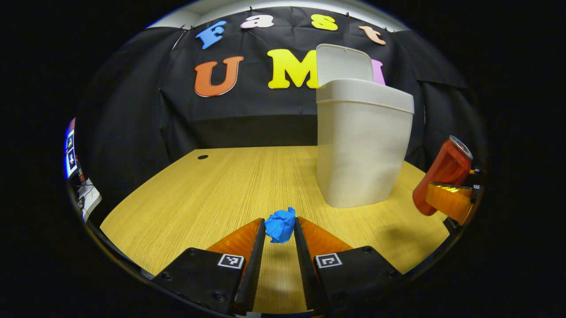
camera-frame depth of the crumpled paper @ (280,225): 13 centimetres
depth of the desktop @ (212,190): 34 centimetres
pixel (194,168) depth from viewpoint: 46 centimetres
